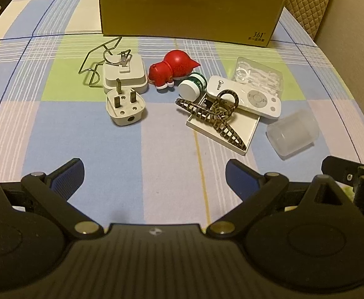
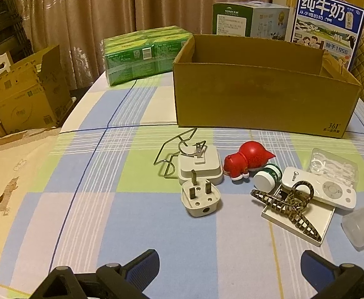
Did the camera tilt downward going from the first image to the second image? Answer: No.
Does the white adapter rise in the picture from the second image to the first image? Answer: Yes.
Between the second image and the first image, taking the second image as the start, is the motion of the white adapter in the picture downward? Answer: No.
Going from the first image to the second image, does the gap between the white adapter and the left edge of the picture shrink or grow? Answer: Grow.
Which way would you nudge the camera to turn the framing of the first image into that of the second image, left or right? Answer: Left.
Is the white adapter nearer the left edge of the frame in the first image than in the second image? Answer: Yes.
